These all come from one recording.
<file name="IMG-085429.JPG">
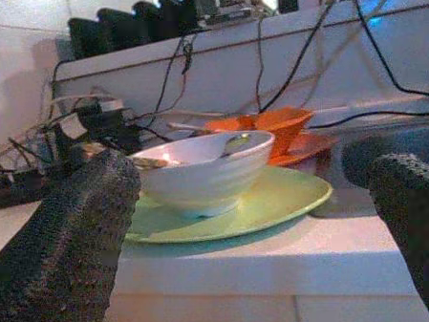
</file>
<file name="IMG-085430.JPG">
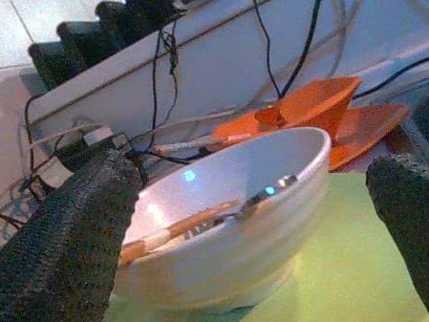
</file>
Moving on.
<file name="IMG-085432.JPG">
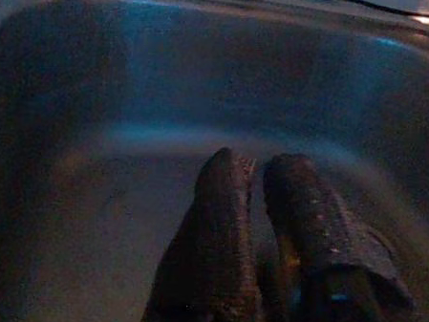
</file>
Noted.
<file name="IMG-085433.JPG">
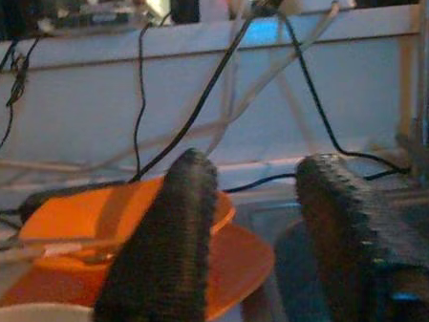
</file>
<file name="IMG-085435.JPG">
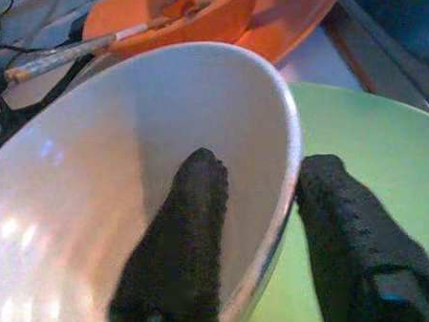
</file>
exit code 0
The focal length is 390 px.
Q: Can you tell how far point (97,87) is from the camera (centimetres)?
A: Around 18.2 cm.
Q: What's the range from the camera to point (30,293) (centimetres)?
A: Around 16.7 cm.
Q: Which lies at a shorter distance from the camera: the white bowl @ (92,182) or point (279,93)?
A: Point (279,93).
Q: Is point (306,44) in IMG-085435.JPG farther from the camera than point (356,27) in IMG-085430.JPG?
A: Nope.
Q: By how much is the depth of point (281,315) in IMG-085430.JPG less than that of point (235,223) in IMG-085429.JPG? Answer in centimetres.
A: 17.1 cm.
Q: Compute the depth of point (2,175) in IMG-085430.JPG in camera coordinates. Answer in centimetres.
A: Around 71.4 cm.
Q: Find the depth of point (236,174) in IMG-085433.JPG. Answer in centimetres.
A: Around 54.2 cm.
